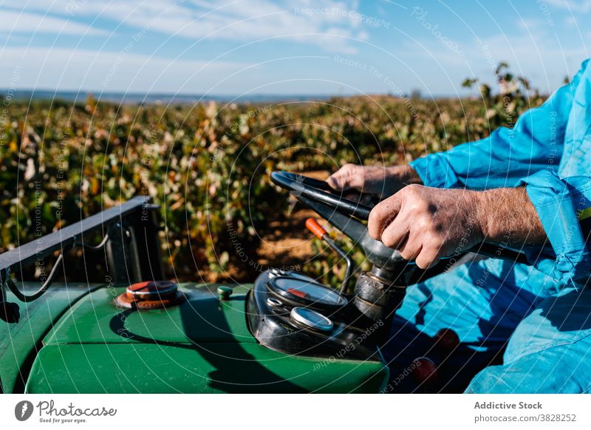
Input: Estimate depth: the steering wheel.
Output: 1.022 metres
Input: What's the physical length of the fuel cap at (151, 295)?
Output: 0.095 metres
